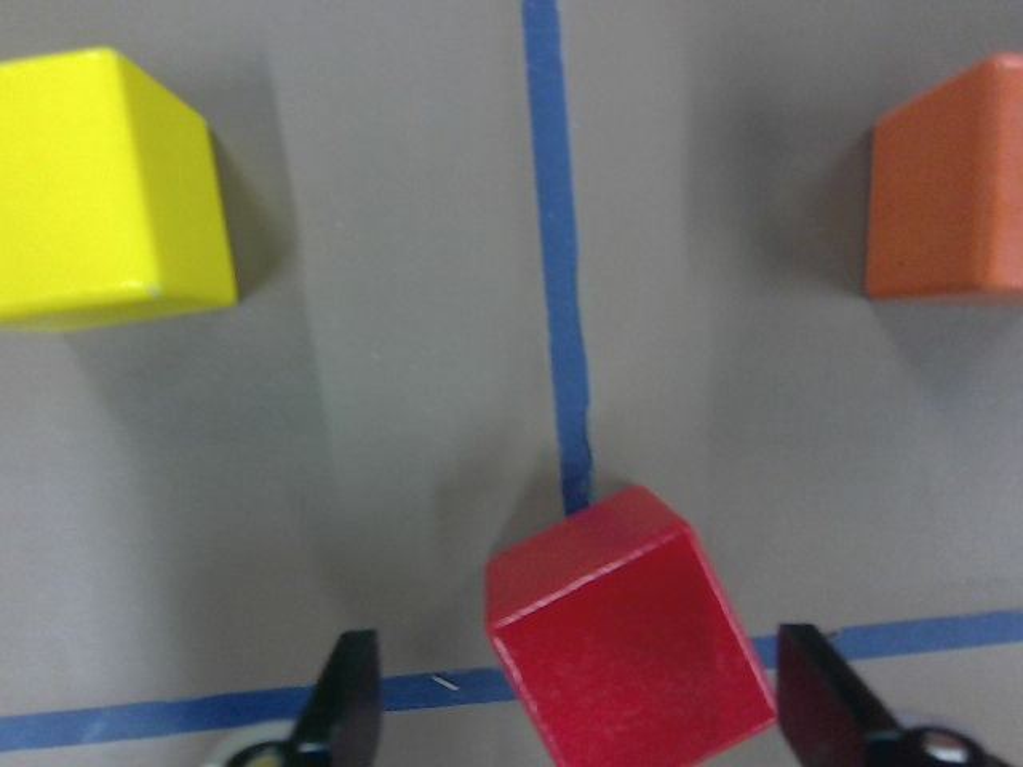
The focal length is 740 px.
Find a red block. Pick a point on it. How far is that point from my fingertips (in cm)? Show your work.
Where the fingertips would meet: pixel (573, 651), depth: about 16.0 cm
Red block: pixel (627, 654), depth: about 17.2 cm
Ahead = object depth - fingertip depth = 17.2 - 16.0 = 1.2 cm
Right of the fingertips: about 1.3 cm
Down from the fingertips: about 0.5 cm
Distance = sqrt(ahead^2 + right^2 + down^2) = sqrt(1.2^2 + 1.3^2 + 0.5^2) = 1.8 cm
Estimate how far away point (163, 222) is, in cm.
16.9
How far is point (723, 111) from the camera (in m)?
0.21
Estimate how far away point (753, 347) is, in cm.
21.9
